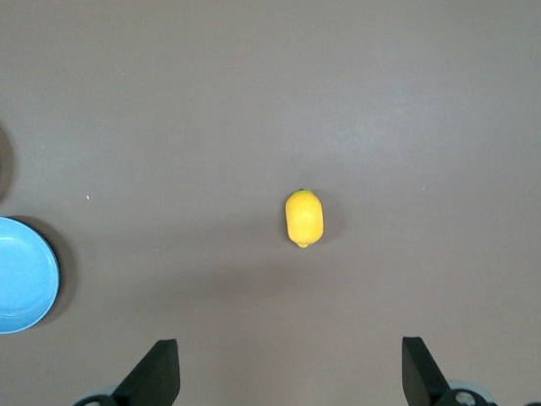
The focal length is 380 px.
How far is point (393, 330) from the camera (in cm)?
65.5
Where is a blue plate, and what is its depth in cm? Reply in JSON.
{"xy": [29, 266], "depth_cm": 63.4}
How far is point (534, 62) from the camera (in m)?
0.603
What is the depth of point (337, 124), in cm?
61.5
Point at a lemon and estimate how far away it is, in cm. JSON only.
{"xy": [303, 207], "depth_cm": 57.5}
